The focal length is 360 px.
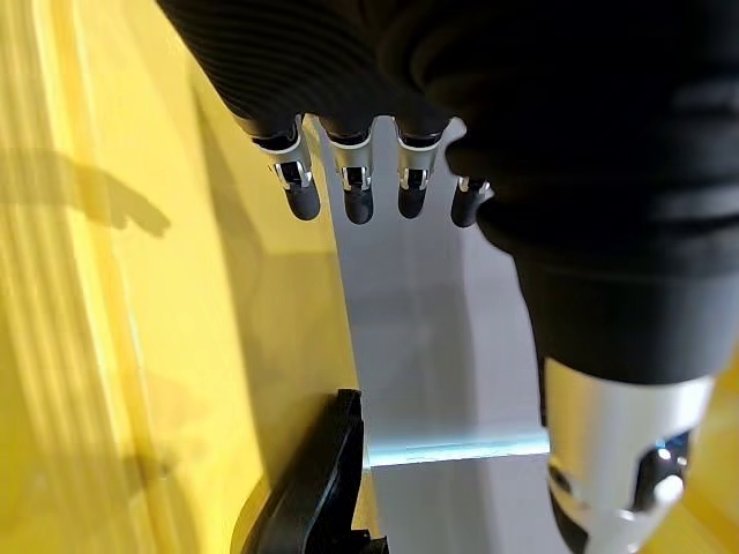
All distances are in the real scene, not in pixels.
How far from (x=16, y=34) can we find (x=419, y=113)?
0.18 metres

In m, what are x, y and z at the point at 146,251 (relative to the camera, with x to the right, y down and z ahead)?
(-0.124, -0.025, 0.195)

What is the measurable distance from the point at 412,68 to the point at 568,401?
0.202 ft

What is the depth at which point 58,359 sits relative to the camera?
16.2 cm

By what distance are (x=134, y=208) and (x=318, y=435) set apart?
0.26m

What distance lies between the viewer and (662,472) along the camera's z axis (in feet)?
0.19

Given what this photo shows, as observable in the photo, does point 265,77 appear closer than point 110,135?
Yes

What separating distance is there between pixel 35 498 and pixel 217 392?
100 mm

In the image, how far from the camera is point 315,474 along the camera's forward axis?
0.990 ft

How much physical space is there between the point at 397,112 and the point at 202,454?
8.82 inches

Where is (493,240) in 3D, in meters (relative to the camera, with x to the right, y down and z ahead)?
(0.020, -0.010, 0.063)

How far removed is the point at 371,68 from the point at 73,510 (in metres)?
0.22

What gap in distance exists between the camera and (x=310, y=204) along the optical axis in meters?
0.18

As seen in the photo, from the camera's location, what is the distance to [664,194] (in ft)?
0.15

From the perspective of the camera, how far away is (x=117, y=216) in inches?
7.00

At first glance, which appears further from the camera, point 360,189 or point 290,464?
point 290,464

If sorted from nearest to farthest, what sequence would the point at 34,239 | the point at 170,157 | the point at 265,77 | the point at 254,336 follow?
1. the point at 265,77
2. the point at 34,239
3. the point at 170,157
4. the point at 254,336

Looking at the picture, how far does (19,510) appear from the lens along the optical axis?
157 mm

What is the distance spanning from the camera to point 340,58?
77mm

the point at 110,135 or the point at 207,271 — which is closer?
the point at 110,135

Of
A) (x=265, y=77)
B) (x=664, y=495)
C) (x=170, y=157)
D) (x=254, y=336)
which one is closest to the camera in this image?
(x=664, y=495)

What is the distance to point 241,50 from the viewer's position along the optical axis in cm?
7.8

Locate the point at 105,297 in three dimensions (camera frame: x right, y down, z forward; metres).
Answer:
(-0.128, 0.000, 0.170)
